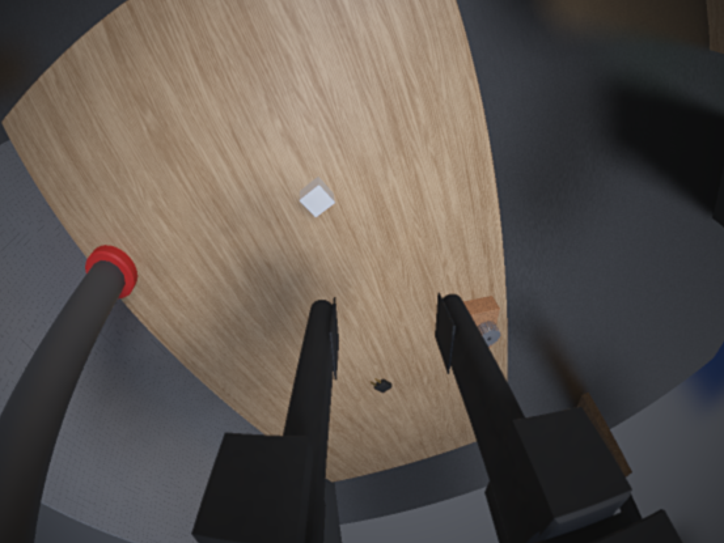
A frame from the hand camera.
1. Say the depth of the charger @ 381,385. Report lengths in cm.
66.4 centimetres
2. How far off is the gear @ 490,332 from whoever took this picture? Report lengths in cm.
54.7 centimetres
3. Need the farther of the spot at 278,370 and the spot at 451,155 from the camera.
the spot at 278,370
4. For this photo, is the block @ 317,196 or the spot at 261,66 closer to the camera?
the spot at 261,66
5. How far apart are the charger @ 381,385 and the spot at 278,370 in real space, point to point? Report lengths in cm.
20.8 centimetres
6. i need the depth for the spot at 174,394
Report lengths in cm.
68.2 centimetres
